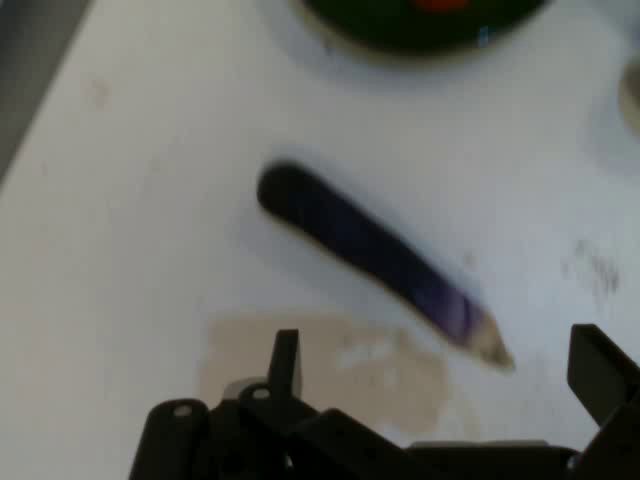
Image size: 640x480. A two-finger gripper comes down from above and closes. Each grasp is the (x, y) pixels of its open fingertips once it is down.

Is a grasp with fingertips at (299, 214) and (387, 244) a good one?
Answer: No

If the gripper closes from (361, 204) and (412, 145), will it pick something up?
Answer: No

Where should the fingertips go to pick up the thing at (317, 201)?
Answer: [[340, 277], [386, 208]]

